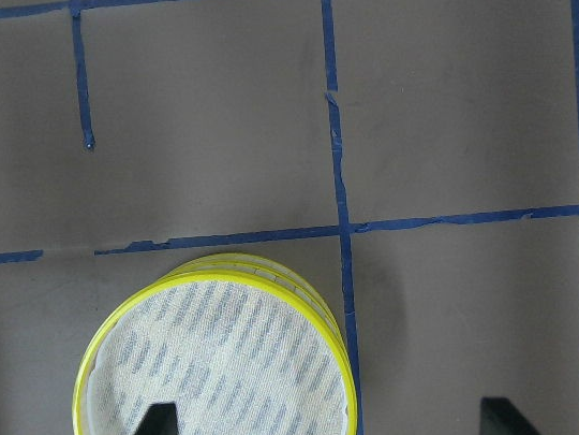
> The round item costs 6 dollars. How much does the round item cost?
6 dollars
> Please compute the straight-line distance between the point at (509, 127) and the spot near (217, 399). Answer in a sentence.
Going straight from the point at (509, 127) to the spot near (217, 399) covers 0.368 m.
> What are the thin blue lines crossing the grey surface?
They are strips of blue tape.
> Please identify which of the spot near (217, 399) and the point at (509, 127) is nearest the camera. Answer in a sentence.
Comparing the spot near (217, 399) and the point at (509, 127), the smaller distance from the camera belongs to the spot near (217, 399).
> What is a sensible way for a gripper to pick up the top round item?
Pinch it gently by the rim
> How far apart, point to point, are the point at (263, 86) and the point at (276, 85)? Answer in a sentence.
The point at (276, 85) lies at a distance from the point at (263, 86) of about 0.012 m.
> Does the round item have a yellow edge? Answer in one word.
Yes
